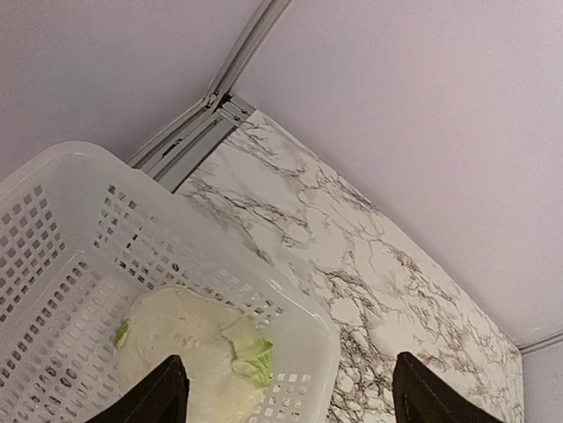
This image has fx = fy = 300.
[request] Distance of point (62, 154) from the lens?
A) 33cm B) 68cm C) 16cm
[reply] C
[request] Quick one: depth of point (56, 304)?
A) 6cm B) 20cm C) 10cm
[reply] B
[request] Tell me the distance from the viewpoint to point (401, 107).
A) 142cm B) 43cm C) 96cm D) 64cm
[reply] B
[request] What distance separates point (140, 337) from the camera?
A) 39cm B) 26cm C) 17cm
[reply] C
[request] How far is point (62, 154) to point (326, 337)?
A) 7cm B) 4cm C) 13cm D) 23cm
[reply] D
